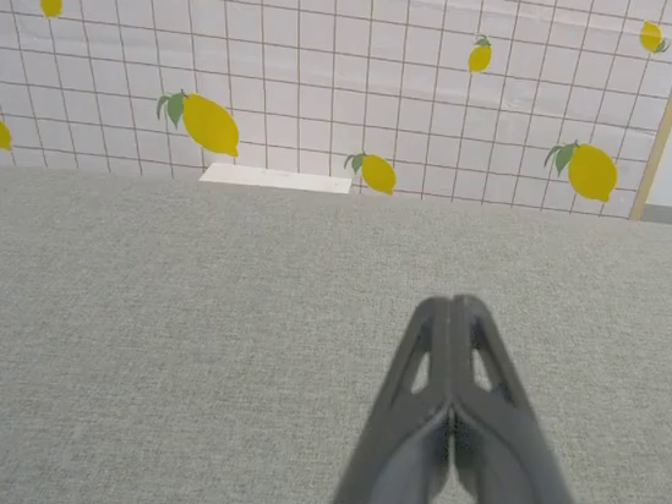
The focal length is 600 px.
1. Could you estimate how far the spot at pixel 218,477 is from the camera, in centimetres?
21.8 cm.
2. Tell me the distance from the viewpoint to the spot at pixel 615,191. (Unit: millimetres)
899 mm.
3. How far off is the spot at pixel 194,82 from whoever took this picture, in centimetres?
91.3 cm.
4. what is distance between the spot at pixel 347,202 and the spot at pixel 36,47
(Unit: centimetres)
70.6 cm.
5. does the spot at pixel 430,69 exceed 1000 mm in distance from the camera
No.
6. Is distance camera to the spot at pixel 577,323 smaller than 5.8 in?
No.
